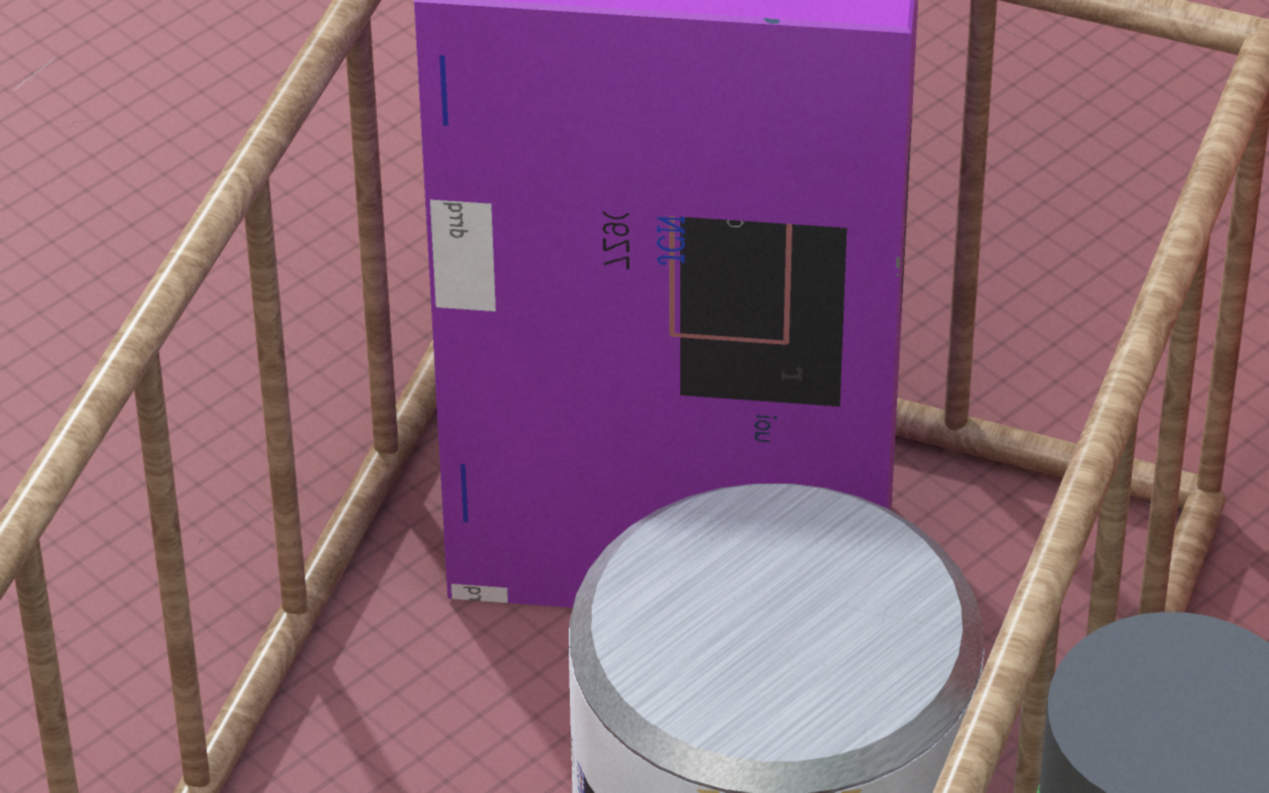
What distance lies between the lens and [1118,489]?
0.786 meters

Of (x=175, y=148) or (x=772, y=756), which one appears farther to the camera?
(x=175, y=148)

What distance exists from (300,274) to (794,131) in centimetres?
20.7

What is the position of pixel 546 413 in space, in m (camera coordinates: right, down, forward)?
(-0.018, 0.004, 0.871)

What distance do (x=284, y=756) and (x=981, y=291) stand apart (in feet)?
0.670

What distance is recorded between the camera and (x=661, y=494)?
88.4 cm

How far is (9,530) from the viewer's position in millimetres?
741

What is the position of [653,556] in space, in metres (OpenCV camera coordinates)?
(0.003, 0.029, 0.774)

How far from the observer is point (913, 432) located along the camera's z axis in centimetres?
94.1

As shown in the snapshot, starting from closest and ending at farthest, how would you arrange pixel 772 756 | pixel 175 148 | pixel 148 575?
pixel 772 756
pixel 148 575
pixel 175 148

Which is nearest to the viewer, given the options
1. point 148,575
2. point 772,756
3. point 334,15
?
point 772,756

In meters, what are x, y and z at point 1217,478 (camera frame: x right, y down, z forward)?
(0.125, 0.018, 0.920)

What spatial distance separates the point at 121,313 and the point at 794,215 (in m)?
0.213

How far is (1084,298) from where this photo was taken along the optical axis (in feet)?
3.210

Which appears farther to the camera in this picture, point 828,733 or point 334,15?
point 334,15

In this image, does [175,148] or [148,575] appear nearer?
[148,575]

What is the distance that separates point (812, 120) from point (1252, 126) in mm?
85

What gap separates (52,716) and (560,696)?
0.147 m

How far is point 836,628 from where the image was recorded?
762 mm

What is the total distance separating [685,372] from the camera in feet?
2.815

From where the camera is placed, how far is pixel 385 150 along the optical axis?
1.015 meters

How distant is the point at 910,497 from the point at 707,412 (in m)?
0.085

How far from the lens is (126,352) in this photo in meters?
0.771
